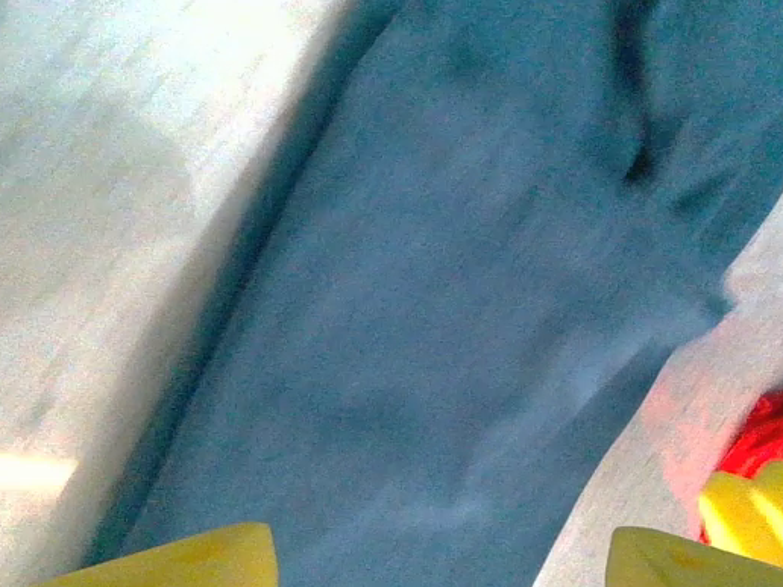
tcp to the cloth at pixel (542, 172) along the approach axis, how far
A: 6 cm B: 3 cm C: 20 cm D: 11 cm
D
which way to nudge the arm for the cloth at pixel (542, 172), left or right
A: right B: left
A
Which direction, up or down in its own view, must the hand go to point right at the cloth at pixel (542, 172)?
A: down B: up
B
